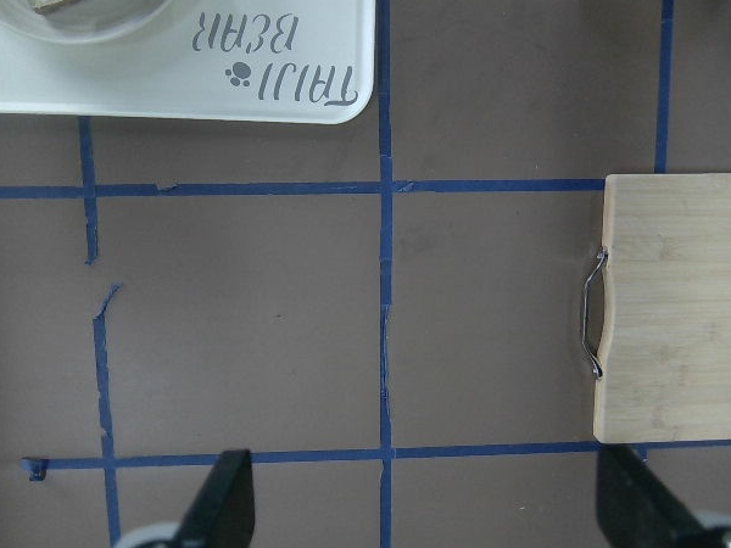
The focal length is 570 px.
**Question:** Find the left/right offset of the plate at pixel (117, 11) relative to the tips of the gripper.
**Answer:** 21.7 cm to the left.

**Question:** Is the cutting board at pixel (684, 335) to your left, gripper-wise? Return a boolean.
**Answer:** False

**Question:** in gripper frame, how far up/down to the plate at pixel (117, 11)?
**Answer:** 21.6 cm up.

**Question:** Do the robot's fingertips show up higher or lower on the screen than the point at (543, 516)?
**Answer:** Higher.

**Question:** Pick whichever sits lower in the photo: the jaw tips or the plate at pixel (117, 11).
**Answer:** The jaw tips.

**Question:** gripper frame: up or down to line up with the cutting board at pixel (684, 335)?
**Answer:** Down.

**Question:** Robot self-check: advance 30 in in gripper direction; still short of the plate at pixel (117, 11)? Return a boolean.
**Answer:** False

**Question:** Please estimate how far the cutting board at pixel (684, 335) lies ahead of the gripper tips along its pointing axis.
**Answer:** 32.6 cm.

